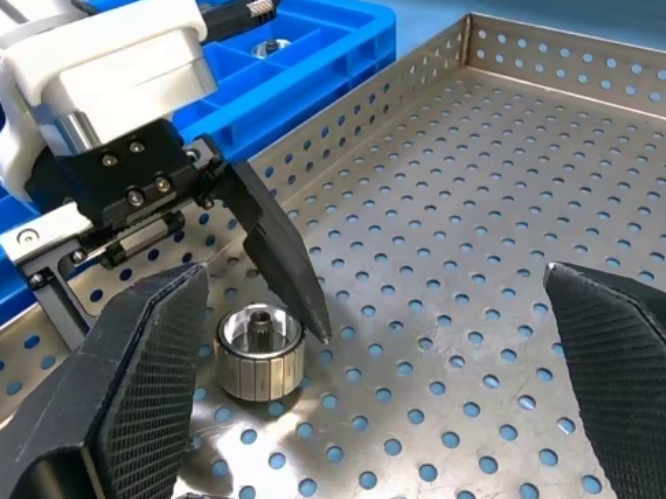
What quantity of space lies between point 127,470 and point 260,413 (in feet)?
0.49

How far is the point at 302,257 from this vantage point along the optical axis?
0.660 feet

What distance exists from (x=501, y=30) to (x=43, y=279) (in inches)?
13.21

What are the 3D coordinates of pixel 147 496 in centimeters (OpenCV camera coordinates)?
(-2.5, 3.3, 7.1)

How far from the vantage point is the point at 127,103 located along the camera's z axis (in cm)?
12.5

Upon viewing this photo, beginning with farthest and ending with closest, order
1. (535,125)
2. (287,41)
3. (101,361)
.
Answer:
(287,41)
(535,125)
(101,361)

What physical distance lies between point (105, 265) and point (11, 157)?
49 mm

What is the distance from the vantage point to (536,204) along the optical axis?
0.905ft

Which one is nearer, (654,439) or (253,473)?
(654,439)

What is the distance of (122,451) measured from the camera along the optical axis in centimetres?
6.4

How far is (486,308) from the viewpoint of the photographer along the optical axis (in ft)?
0.77

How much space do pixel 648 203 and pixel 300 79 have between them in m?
0.19

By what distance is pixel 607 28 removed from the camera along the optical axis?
0.42 meters

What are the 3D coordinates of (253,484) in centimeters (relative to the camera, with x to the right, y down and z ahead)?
(-2.8, 8.3, 19.1)

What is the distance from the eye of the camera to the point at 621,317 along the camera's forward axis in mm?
81

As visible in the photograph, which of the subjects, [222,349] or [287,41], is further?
[287,41]

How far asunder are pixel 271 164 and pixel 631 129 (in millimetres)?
217

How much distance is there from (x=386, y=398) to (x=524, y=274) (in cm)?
8.9

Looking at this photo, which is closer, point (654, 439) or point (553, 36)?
point (654, 439)

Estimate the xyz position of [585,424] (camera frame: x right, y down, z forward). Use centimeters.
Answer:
(4.2, 2.9, 9.1)

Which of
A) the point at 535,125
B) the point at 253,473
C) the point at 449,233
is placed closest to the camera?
the point at 253,473

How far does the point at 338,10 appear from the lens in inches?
14.35

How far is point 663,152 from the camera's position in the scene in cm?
30.1
